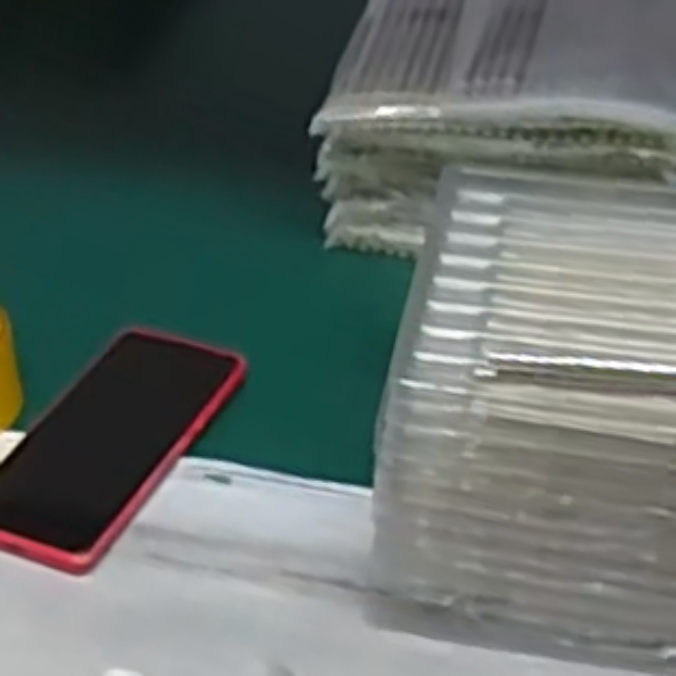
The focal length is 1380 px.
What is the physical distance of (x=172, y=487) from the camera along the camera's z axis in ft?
2.11

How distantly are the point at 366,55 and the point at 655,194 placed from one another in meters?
0.22

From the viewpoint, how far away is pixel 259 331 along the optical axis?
101.3 centimetres

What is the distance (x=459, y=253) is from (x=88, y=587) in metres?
0.22

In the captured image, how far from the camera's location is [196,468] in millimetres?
654

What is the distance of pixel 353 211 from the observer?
0.79 m

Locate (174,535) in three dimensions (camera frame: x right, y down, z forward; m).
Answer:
(-0.075, 0.091, 0.626)

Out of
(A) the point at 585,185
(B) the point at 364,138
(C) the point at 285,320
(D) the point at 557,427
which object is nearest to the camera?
(D) the point at 557,427

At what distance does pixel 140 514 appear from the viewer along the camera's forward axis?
0.63m

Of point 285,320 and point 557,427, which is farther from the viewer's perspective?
point 285,320

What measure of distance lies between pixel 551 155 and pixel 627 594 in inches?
10.47

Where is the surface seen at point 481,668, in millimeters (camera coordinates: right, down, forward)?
(58, 135, 566)

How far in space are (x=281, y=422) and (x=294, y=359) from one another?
8.0cm

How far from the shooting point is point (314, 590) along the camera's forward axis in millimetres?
597

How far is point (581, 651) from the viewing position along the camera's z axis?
551 millimetres

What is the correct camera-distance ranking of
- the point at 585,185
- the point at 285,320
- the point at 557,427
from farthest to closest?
the point at 285,320 > the point at 585,185 > the point at 557,427

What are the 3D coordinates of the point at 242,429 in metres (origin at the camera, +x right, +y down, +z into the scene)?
(-0.063, 0.060, 0.905)

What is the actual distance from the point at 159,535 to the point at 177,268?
45.8 centimetres

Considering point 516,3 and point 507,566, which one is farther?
point 516,3

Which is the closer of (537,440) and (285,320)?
(537,440)

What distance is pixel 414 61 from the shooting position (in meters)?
0.77

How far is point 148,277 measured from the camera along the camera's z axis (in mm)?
1064

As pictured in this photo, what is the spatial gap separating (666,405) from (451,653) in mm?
140
